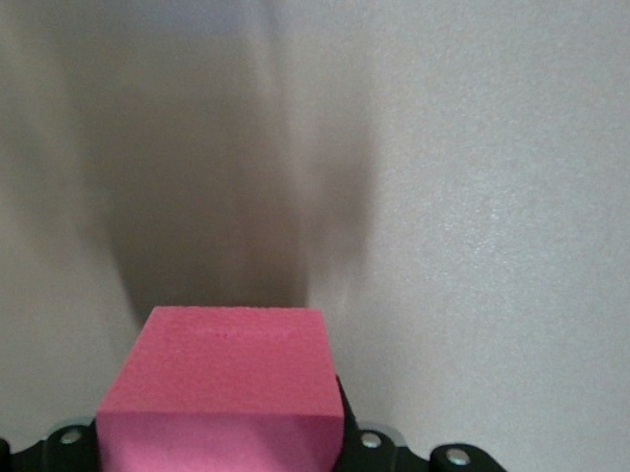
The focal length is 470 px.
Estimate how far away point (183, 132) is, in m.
0.164
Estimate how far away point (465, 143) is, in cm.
15.0
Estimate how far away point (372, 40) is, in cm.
14.3
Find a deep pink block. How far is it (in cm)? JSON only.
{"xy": [220, 417], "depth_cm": 10.1}
